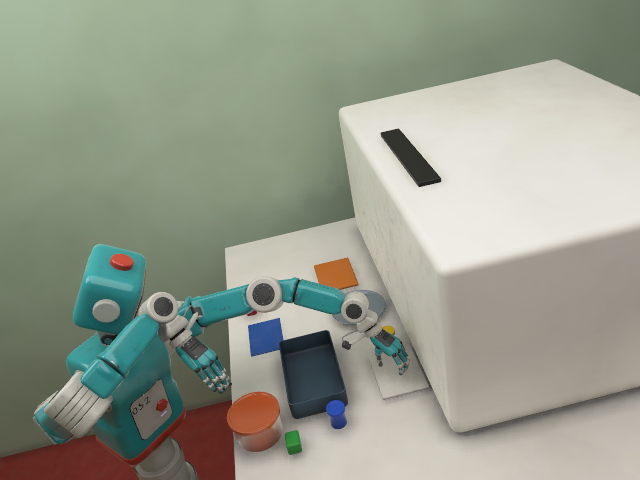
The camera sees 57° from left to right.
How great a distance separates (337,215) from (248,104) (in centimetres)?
54.0

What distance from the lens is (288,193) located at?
214.1 cm

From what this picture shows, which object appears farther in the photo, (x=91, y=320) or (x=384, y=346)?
(x=384, y=346)

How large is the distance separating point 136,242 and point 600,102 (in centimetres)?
156.6

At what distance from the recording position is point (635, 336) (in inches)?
44.37

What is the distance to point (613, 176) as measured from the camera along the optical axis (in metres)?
1.131

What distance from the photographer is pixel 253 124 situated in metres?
1.993

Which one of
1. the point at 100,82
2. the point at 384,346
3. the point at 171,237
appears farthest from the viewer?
the point at 171,237

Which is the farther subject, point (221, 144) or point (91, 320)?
point (221, 144)

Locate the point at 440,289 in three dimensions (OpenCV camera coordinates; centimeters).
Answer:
(20.7, 8.5, 100.7)

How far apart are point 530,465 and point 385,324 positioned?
1.694 feet

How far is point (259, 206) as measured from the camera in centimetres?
214.8

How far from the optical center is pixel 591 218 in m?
1.023

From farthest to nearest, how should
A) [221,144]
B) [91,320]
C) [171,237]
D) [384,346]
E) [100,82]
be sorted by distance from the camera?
[171,237]
[221,144]
[100,82]
[384,346]
[91,320]

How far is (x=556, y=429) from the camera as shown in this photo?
1165 millimetres

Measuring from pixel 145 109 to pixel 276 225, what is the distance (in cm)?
62.0

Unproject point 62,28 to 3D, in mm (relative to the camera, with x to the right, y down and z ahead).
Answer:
(-770, -632, 1753)

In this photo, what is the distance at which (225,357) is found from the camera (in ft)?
8.096

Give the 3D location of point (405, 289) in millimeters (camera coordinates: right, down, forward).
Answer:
(194, 112, 1329)

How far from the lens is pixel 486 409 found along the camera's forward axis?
1.160 meters

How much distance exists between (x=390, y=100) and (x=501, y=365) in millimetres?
903

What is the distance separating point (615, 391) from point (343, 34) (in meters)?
1.308

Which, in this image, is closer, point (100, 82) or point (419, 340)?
point (419, 340)
